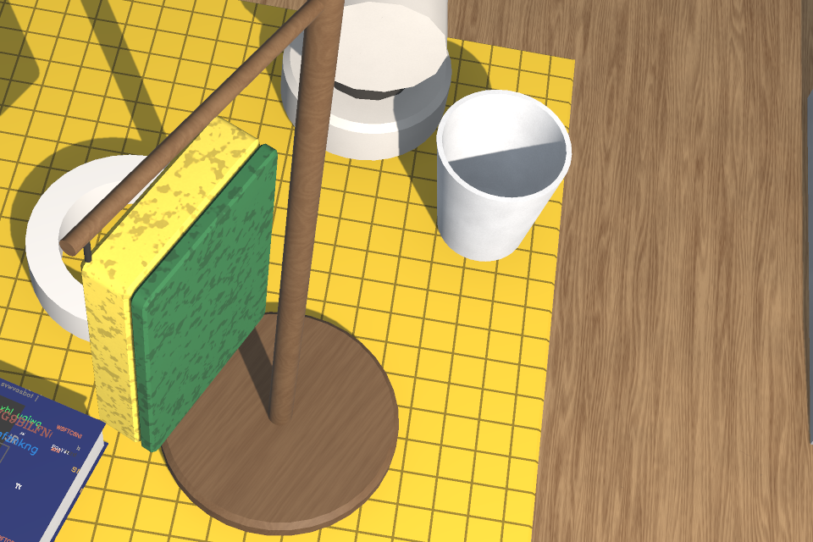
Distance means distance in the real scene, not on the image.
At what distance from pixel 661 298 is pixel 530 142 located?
114.0 centimetres

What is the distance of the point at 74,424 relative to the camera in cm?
78.0

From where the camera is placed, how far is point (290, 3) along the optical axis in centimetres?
215.0

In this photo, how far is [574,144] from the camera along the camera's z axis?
6.837 feet

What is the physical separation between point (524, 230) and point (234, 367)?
0.180 metres

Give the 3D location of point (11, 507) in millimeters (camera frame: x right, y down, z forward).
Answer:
(-194, 116, 754)

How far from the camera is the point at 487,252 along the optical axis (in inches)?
34.56

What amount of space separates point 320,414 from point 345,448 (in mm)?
23

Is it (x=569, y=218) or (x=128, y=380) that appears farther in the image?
(x=569, y=218)

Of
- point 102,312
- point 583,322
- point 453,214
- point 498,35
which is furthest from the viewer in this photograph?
point 498,35

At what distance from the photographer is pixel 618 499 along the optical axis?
1826mm

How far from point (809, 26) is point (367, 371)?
159.2cm

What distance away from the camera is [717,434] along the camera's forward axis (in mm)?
1886

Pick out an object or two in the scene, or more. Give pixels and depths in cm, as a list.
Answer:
- cup (499, 163): 89.4 cm

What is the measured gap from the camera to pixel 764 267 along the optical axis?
201.9 cm

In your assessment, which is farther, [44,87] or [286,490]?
[44,87]

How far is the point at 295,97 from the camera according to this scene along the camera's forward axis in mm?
895

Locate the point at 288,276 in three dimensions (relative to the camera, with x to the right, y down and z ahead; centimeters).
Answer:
(-5.2, 0.2, 67.6)
